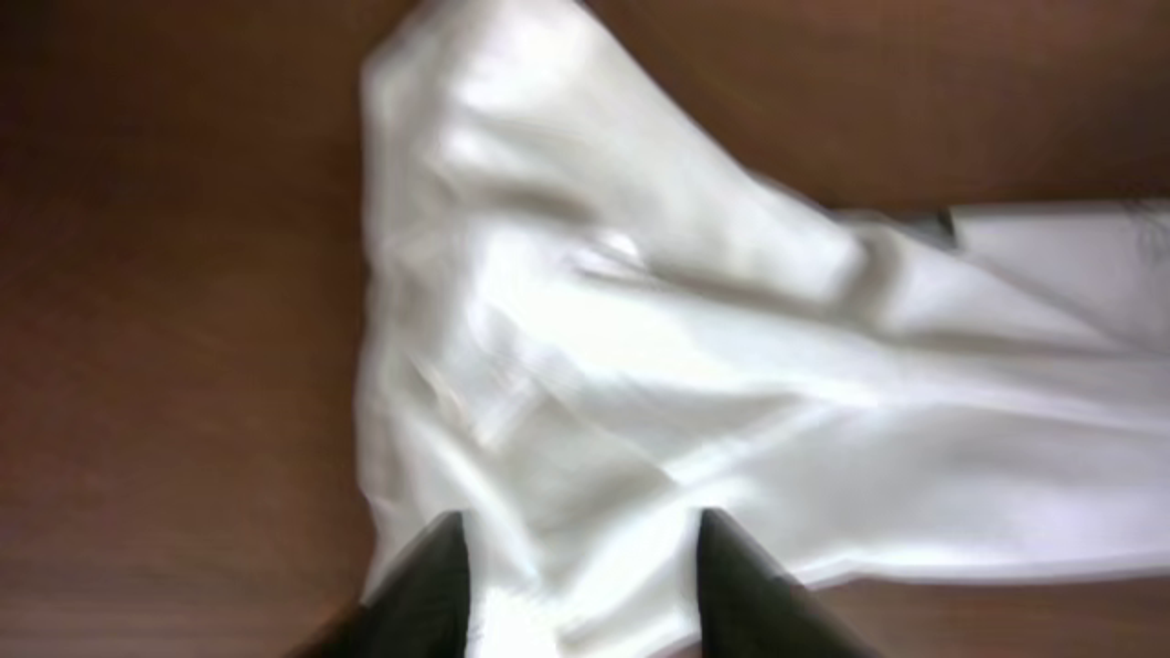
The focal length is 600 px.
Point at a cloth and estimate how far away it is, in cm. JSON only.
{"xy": [664, 348], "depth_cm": 20.6}
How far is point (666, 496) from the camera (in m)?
0.204
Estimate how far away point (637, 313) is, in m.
0.202
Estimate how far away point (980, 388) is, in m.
0.235
